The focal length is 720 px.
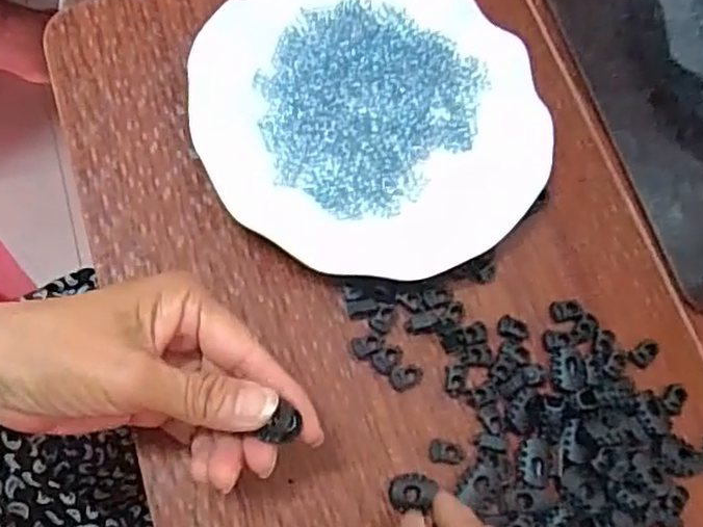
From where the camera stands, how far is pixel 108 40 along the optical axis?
1.273ft

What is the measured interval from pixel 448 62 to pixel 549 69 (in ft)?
0.25

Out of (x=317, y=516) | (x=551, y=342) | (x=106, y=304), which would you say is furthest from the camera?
(x=551, y=342)

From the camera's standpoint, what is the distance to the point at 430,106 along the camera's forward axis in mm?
398

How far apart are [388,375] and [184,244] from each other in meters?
0.12

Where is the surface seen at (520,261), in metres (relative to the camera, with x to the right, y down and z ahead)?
(0.089, -0.001, 0.388)

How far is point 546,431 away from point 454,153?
15.1 cm

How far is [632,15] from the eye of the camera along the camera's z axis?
380 millimetres

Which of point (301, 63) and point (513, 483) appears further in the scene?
point (301, 63)

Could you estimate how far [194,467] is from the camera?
0.949 ft

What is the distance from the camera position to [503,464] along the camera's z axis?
0.35m

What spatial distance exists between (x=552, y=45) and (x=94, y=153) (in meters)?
0.28

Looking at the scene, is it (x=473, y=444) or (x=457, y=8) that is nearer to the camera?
(x=473, y=444)

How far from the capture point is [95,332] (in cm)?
26.6

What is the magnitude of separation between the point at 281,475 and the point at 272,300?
0.09 m

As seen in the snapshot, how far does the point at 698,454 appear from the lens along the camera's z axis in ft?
1.20

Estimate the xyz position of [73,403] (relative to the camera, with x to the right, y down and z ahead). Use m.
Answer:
(-0.104, 0.053, 0.264)

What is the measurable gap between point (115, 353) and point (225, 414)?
0.158 feet

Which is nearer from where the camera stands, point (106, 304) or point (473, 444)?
point (106, 304)

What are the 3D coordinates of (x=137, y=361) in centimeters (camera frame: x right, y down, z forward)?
(-8.0, 3.6, 26.4)

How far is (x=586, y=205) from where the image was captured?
41.1 cm

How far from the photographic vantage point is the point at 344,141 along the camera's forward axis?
379mm

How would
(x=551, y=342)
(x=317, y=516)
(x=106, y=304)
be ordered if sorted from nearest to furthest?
(x=106, y=304), (x=317, y=516), (x=551, y=342)
